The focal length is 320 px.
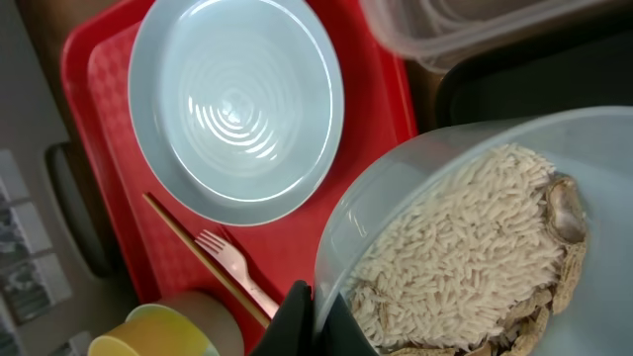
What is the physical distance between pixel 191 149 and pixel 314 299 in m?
0.229

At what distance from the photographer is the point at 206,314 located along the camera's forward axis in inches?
11.06

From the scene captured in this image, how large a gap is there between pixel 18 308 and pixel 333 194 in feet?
0.956

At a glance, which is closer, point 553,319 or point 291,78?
point 553,319

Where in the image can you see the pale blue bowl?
(340, 237)

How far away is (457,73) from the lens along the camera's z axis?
0.189m

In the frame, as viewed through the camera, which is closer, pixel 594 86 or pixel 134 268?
pixel 594 86

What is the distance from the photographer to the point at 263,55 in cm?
23.1

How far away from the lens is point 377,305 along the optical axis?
3.90 inches

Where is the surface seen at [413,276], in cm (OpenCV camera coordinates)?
(3.2, 3.1, 10.1)

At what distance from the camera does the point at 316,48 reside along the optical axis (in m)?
0.207

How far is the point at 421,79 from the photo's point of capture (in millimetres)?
203

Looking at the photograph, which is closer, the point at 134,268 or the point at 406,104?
the point at 406,104

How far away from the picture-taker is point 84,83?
304 mm

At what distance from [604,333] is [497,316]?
0.120 feet

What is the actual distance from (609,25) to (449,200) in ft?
0.496

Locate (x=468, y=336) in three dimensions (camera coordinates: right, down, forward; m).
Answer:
(0.052, 0.054, 0.107)

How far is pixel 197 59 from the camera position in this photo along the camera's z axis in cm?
25.3
